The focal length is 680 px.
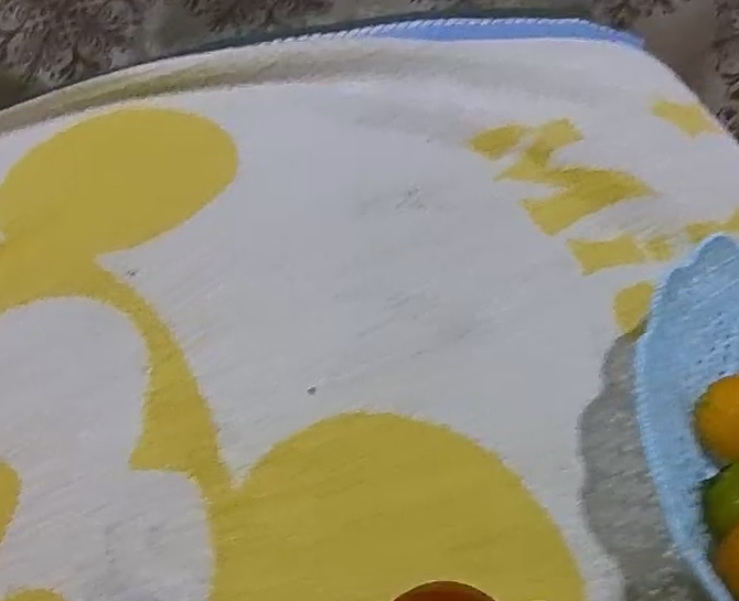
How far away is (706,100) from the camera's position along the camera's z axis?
1.702 feet

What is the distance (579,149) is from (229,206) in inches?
7.53

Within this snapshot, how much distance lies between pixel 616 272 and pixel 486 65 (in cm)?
17.3

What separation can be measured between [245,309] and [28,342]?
11.0cm

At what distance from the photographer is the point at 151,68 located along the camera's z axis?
16.29 inches

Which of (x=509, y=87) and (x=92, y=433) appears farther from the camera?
(x=509, y=87)

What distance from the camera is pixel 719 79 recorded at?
49.6 centimetres

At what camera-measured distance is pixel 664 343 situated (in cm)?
24.4

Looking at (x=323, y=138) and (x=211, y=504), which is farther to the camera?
(x=323, y=138)

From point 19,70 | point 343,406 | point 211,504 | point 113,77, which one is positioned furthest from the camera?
point 19,70

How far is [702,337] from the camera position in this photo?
26.6cm

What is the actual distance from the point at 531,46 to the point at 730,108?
205mm

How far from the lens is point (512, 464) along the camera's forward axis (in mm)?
255

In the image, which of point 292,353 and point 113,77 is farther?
point 113,77

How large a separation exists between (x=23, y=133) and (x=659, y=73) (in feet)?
1.438

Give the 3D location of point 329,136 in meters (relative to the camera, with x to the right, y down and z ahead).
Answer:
(-0.024, -0.096, 0.384)

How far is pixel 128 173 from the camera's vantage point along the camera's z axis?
1.227ft

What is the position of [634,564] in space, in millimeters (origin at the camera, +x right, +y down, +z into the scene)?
(99, 96, 224)

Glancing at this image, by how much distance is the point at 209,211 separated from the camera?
0.350 m

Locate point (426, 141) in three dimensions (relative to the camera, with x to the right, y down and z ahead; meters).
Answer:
(0.030, -0.090, 0.372)

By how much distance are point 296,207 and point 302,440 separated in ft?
0.433

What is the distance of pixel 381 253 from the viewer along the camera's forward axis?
0.326m

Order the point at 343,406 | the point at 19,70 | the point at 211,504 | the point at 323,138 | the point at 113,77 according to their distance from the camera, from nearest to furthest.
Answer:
the point at 211,504, the point at 343,406, the point at 323,138, the point at 113,77, the point at 19,70
